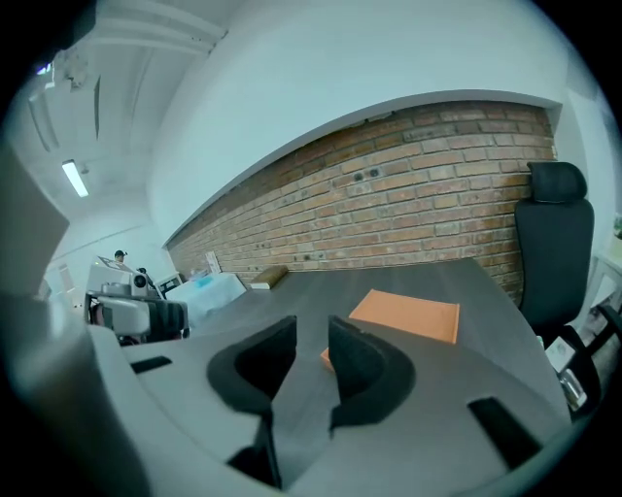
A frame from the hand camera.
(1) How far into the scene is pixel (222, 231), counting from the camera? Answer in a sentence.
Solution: Along the camera's viewing axis, pixel (222, 231) is 121.2 centimeters out.
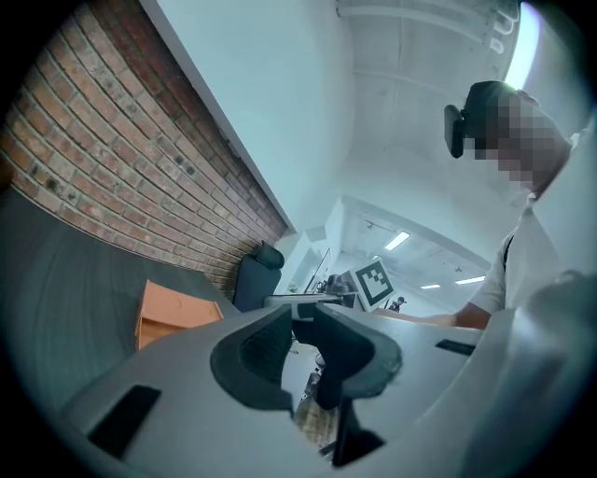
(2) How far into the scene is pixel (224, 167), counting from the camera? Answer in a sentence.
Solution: Along the camera's viewing axis, pixel (224, 167) is 63.8 centimeters out.
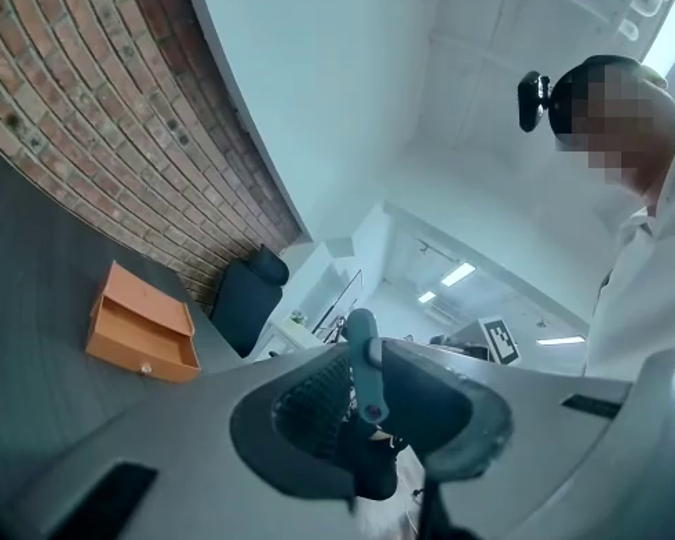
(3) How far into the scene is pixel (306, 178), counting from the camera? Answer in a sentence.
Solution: Along the camera's viewing axis, pixel (306, 178) is 107.3 centimeters out.
